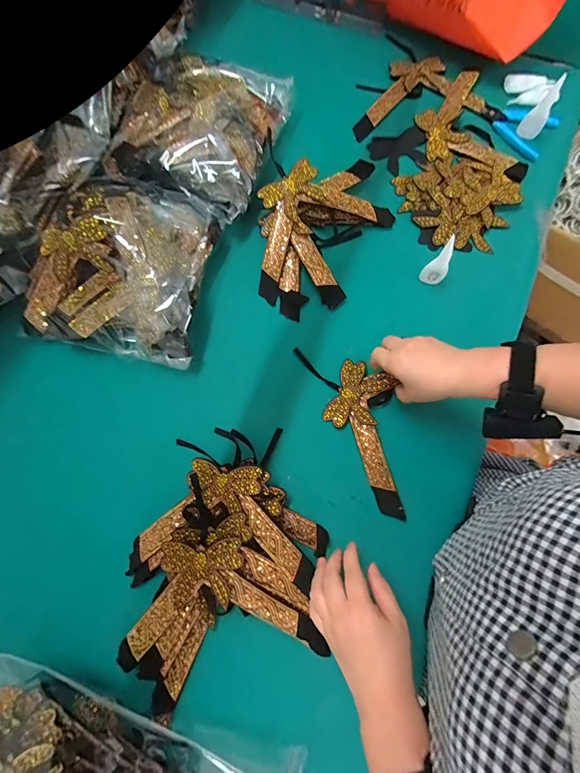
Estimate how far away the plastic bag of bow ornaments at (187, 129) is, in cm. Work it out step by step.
Edge pixels: (287, 77), (227, 223)
Real size across the view ≈ 23.9 cm
Size in pixels = √((287 − 227)² + (223 − 77)²) = 158 px
Focal length ≈ 350 px
Depth = focal length × real size / size in pixels = 350 × 23.9 / 158 = 52.9 cm
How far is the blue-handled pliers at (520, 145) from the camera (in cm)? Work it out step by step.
Edge pixels: (490, 124), (559, 124)
Real size across the view ≈ 11.4 cm
Size in pixels = 559 − 490 = 69 px
Depth = focal length × real size / size in pixels = 350 × 11.4 / 69 = 57.8 cm
